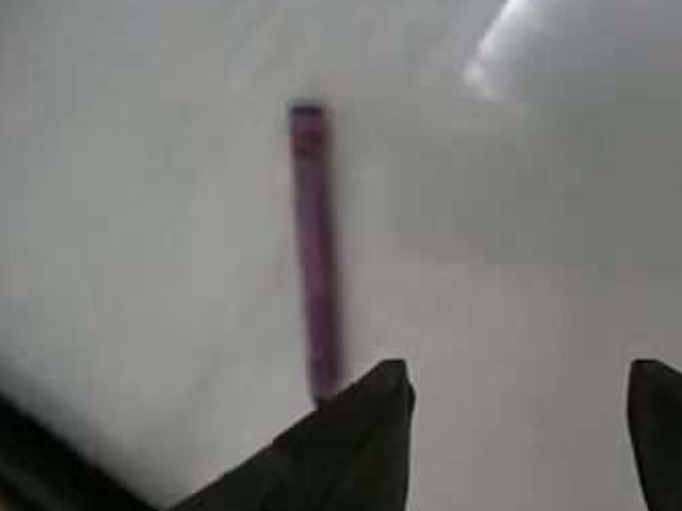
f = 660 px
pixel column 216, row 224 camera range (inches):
7.5
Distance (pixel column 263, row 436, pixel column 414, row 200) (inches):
3.3
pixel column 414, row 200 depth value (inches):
6.7
